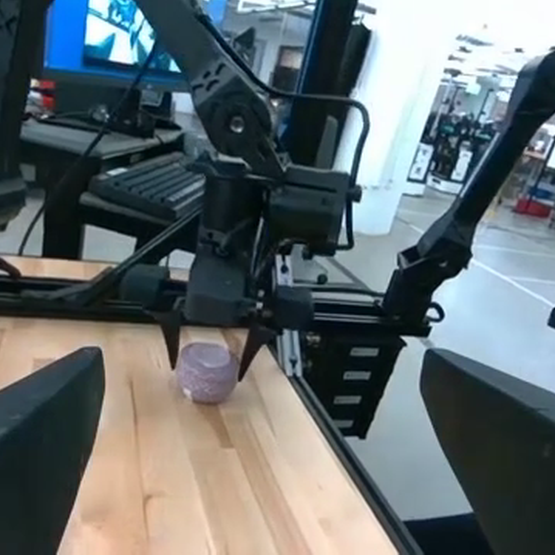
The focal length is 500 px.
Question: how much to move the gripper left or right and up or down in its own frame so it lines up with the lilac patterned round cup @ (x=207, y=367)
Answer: left by 24 mm; down by 188 mm

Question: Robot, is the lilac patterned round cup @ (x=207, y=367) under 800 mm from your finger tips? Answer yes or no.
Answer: yes

